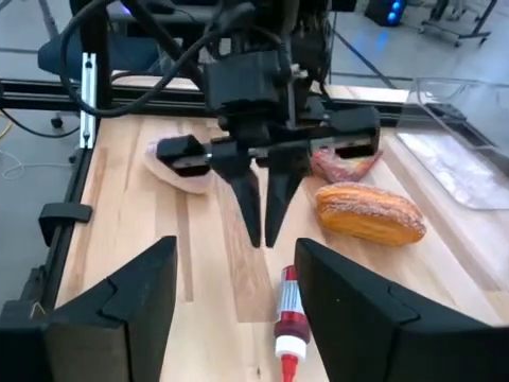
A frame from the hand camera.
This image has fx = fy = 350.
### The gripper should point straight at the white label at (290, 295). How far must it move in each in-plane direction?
79 millimeters right, 173 millimeters down

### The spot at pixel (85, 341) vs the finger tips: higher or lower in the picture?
lower

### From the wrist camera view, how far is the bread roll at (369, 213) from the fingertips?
374 millimeters

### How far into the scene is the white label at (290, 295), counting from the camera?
364 millimeters

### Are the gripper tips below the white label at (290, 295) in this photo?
no

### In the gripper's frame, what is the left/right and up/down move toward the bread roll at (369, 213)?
194 millimeters right, 119 millimeters down

